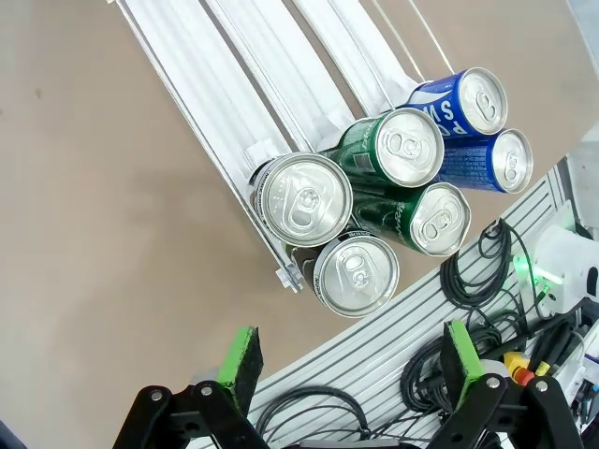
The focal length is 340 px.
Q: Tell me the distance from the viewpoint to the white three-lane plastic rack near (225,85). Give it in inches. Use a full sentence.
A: The depth of the white three-lane plastic rack near (225,85) is 11.7 in.
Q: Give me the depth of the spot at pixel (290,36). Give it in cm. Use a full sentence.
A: In camera coordinates, the spot at pixel (290,36) has a depth of 30.1 cm.
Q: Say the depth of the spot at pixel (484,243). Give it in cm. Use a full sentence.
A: The range from the camera to the spot at pixel (484,243) is 55.7 cm.
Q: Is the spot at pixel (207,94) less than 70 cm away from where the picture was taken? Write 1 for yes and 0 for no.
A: 1
